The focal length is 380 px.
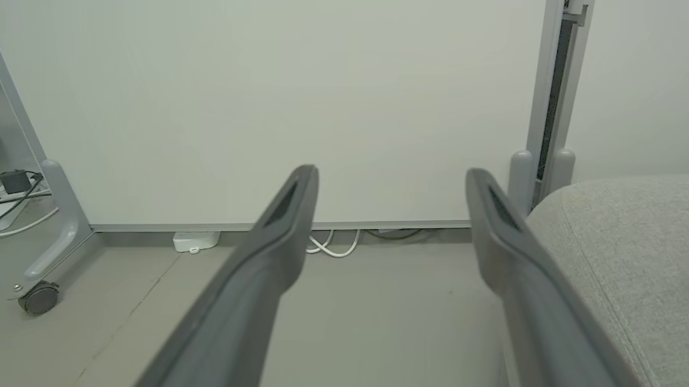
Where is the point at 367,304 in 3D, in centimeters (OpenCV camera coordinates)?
(4.5, 20.9, 72.9)

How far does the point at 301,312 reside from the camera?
2.412 feet

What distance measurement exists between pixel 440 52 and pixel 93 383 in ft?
2.548

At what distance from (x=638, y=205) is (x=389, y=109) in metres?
0.426

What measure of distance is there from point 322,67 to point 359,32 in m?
0.088

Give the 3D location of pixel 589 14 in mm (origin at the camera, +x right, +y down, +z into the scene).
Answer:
(387, -285, 522)

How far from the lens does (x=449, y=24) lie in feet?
1.865

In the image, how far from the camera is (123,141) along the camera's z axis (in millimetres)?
779

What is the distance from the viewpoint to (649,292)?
254 millimetres

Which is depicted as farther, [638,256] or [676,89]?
[676,89]

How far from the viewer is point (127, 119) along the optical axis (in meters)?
0.750

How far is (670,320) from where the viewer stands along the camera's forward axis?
0.231m

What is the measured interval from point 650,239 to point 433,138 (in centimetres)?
42.8

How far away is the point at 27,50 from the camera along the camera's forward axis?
701mm

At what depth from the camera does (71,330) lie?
763 millimetres

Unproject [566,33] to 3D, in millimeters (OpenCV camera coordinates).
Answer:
(363, -263, 551)

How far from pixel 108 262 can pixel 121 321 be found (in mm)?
206

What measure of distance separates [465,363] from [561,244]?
0.340 meters

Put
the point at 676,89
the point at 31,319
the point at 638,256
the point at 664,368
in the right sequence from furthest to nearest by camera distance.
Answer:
the point at 31,319 > the point at 676,89 > the point at 638,256 > the point at 664,368

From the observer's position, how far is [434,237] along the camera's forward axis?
33.84 inches

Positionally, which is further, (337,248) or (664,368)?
(337,248)

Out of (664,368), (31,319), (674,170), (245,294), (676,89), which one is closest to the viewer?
(245,294)

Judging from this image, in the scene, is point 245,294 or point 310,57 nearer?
point 245,294
